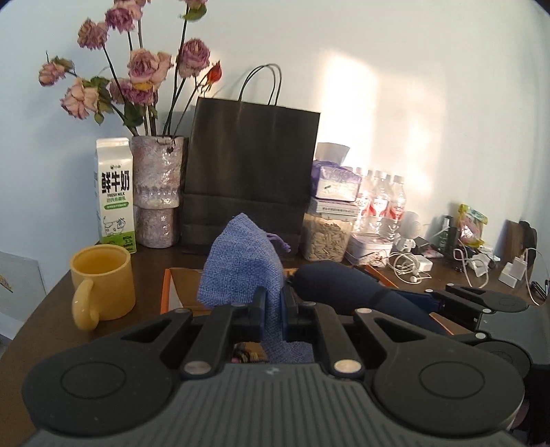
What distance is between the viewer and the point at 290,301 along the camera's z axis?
11.3 cm

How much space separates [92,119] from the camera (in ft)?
1.62

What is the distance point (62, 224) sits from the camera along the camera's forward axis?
22.21 inches

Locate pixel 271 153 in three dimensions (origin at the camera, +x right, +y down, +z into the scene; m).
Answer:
(-0.003, -0.152, 0.501)

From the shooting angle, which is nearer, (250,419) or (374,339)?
(250,419)

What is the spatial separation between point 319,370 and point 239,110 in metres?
0.51

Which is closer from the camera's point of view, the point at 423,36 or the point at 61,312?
the point at 61,312

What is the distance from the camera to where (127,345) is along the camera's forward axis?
6.1 centimetres

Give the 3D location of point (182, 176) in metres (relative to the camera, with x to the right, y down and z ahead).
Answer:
(-0.187, -0.110, 0.502)

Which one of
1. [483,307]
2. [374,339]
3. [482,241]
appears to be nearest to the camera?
[374,339]

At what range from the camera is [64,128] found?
19.04 inches

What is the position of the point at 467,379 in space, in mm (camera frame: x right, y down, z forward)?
(49, 38, 42)

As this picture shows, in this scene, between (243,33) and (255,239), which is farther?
(243,33)

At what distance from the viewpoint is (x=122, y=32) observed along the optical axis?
419 mm

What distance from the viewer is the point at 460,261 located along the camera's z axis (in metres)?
0.66

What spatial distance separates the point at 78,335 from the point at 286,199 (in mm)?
450

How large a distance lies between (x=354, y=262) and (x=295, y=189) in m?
0.23

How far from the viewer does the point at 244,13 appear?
46.3 centimetres

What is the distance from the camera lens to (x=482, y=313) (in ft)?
0.43

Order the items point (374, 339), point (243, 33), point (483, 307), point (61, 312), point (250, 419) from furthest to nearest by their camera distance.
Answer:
point (243, 33), point (61, 312), point (483, 307), point (374, 339), point (250, 419)

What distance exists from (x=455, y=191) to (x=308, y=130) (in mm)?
628

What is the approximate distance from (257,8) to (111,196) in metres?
0.56

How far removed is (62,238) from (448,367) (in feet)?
2.81
